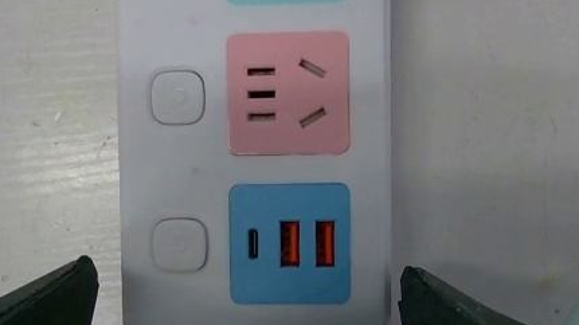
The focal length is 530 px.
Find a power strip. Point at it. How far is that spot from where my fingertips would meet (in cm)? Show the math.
Where the fingertips would meet: at (247, 276), depth: about 14.9 cm
Power strip: at (253, 22), depth: about 14.6 cm
Ahead = object depth - fingertip depth = 14.6 - 14.9 = -0.3 cm
Right of the fingertips: about 0.2 cm
Down from the fingertips: about -7.1 cm
Distance = sqrt(ahead^2 + right^2 + down^2) = sqrt((-0.3)^2 + 0.2^2 + (-7.1)^2) = 7.1 cm
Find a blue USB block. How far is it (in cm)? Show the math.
Position in the image: (265, 211)
Edge pixels: (290, 184), (290, 304)
Apparent size = 304 - 184 = 120 px
Physical size: about 3.4 cm
Depth = focal length * physical size / apparent size = 530 * 3.4 / 120 = 15.0 cm
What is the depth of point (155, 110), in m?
0.149
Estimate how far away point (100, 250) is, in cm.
18.3
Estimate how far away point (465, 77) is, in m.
0.173
